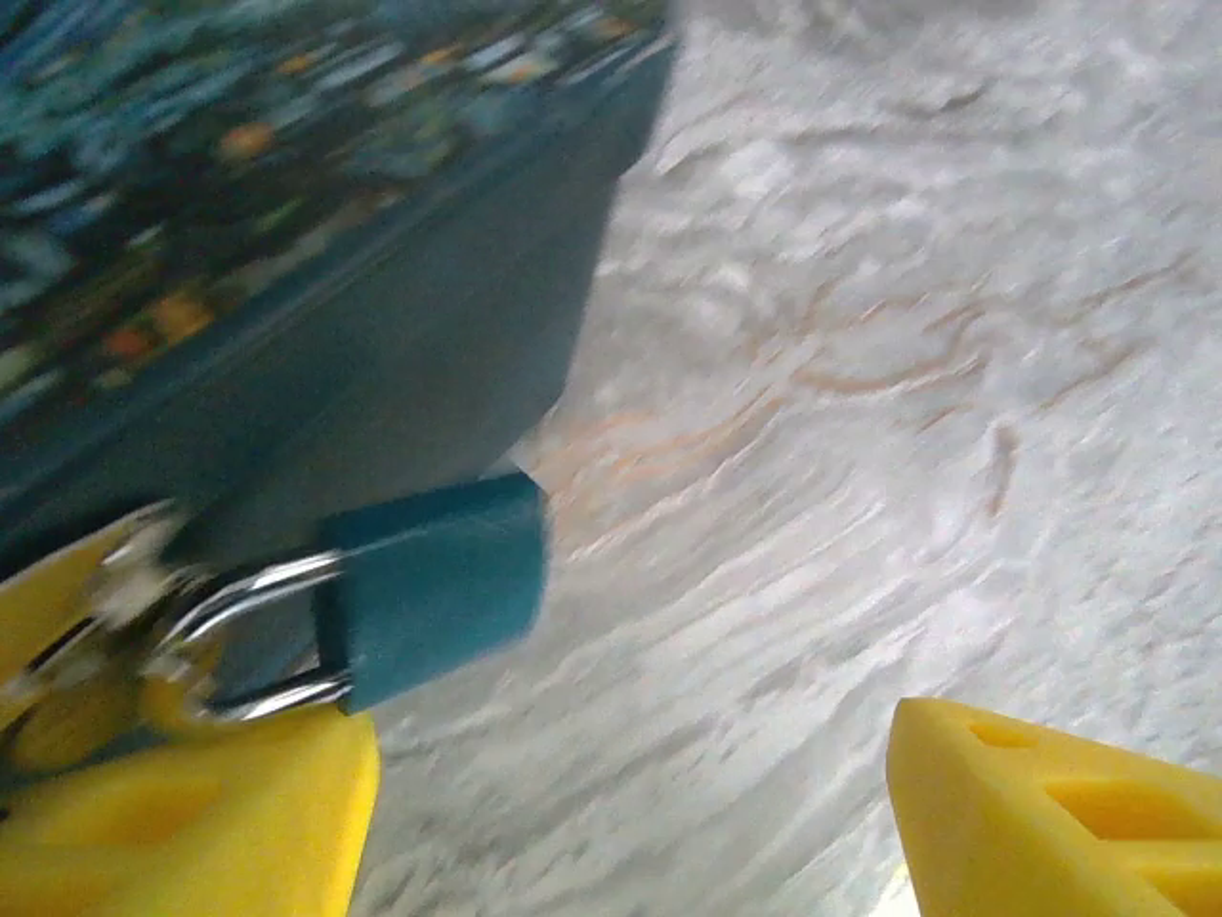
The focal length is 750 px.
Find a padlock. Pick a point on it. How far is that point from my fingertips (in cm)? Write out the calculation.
Where the fingertips would meet: pixel (630, 741), depth ≈ 9.3 cm
Padlock: pixel (426, 581), depth ≈ 7.3 cm
Forward = object depth - fingertip depth = 7.3 - 9.3 = -2.0 cm
Right of the fingertips ≈ -2.0 cm
Down from the fingertips ≈ -2.3 cm
Total distance = √(forward² + right² + down²) = √((-2.0)² + (-2.0)² + (-2.3)²) = 3.6 cm
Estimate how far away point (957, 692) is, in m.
0.137
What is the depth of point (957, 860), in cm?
7.5
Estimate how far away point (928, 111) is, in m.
0.215
